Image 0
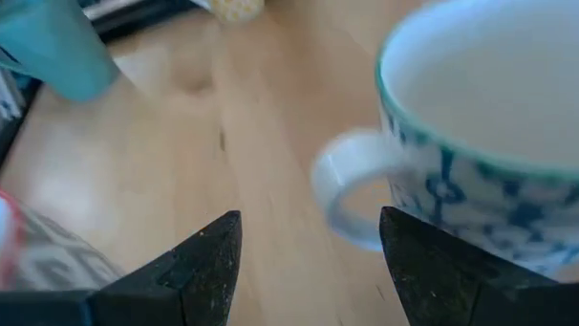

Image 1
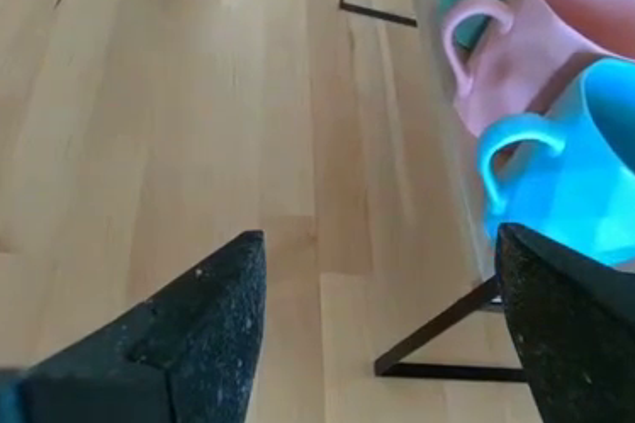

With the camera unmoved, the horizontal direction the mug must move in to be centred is left.
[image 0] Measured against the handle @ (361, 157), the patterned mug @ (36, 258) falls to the left in the image.
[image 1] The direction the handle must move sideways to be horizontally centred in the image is left.
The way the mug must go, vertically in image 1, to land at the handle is up.
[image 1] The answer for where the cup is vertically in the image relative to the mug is up.
